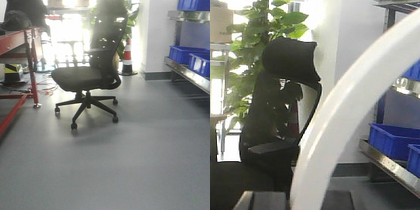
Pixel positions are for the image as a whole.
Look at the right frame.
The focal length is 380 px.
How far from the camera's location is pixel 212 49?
297.5 cm

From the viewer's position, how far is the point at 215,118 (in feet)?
6.32

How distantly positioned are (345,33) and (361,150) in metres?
0.83

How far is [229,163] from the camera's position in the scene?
6.488 feet

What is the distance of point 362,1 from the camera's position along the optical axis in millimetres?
2642

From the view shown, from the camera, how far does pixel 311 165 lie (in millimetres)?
85

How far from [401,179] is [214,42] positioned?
5.703 ft

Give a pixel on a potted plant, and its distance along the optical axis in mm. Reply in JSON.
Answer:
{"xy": [260, 40], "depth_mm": 2975}

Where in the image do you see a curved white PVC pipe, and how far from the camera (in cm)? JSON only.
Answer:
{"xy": [365, 86], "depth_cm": 8.4}

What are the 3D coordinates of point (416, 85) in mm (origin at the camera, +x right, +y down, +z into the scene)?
(563, -108, 2159)

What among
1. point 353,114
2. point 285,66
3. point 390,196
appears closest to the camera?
point 353,114

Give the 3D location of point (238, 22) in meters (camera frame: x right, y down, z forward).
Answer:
(-0.601, -0.658, 2.999)

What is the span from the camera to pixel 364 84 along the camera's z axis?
0.276 feet

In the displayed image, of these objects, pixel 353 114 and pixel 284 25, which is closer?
pixel 353 114

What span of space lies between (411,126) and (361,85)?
115.73 inches

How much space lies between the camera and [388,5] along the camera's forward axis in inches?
100.69

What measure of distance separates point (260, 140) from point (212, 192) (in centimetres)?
40.4

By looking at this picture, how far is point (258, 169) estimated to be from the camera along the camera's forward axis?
6.320 ft

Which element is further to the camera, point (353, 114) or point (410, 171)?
point (410, 171)
